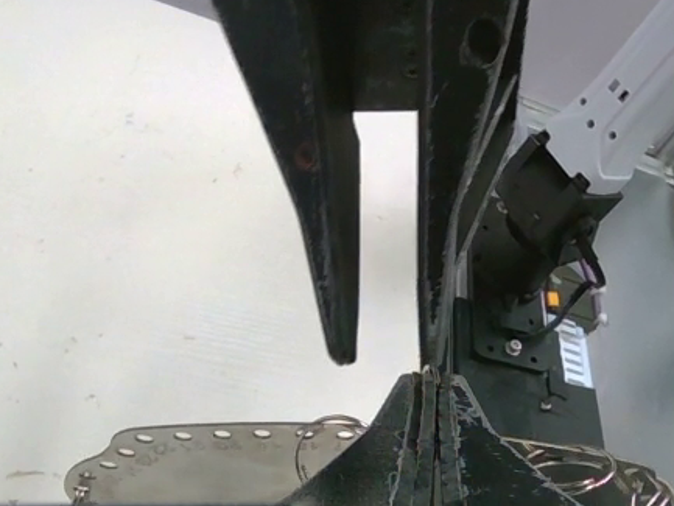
<question>Is point <352, 293> more than 8 centimetres from where the picture was taken? (Y/N)</question>
<answer>Y</answer>
<question>Find the depth of point <11, 73>. Round it.</question>
<answer>Around 58 centimetres</answer>
<question>If I'm looking through this camera, how far away is point <526, 400>? Round it.</question>
<answer>Around 51 centimetres</answer>
<question>Need the farther of point <262, 159> and point <631, 97> from the camera.</question>
<answer>Point <262, 159></answer>
<question>Range to point <33, 279>? Round it.</question>
<answer>Around 47 centimetres</answer>
<question>Depth reading at point <578, 17>? Round it.</question>
<answer>Around 74 centimetres</answer>
